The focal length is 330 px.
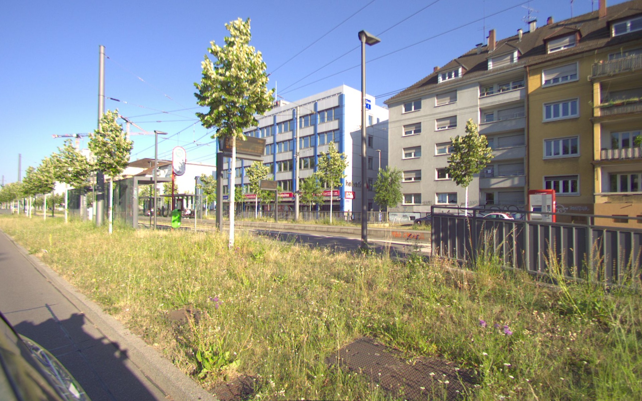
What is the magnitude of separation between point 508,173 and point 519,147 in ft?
9.50

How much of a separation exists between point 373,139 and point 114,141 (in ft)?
140

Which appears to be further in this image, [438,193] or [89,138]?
[438,193]

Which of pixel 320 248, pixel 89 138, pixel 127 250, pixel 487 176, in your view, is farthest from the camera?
pixel 487 176

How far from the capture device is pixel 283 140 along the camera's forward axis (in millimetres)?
57025

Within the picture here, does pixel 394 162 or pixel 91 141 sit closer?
pixel 91 141

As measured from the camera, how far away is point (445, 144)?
37426 millimetres

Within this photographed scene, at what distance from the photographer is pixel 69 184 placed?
21.9 metres

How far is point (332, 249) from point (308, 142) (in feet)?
168

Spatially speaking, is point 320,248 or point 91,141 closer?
point 320,248

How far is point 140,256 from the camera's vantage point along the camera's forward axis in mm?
8301

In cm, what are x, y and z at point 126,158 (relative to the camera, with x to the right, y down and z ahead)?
(-849, -178, 1493)

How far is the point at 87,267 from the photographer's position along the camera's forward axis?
7244 millimetres

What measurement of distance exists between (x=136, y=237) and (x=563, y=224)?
1352 centimetres

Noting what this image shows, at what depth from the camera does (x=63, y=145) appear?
2187cm

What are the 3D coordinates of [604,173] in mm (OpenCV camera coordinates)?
(23948, -2072, 27684)

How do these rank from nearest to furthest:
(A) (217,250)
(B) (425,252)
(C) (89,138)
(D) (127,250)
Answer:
(B) (425,252), (A) (217,250), (D) (127,250), (C) (89,138)

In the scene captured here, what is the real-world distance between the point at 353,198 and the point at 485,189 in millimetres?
18465

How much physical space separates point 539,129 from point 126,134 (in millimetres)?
33588

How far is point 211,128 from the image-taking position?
8.23 metres

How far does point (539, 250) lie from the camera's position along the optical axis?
460 centimetres

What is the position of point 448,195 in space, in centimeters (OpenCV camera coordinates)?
(1476, -36, 3725)

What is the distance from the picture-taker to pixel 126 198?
57.0ft
